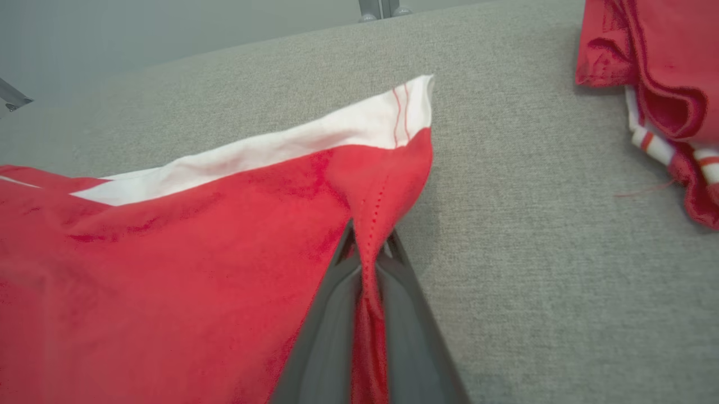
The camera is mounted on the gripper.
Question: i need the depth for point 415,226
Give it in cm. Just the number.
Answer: 14.1

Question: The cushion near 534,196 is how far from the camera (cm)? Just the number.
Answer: 13.7

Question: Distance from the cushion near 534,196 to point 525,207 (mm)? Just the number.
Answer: 8

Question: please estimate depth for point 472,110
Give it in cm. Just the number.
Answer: 17.4

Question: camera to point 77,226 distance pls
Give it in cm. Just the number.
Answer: 16.0

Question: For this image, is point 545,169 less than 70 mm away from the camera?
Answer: no

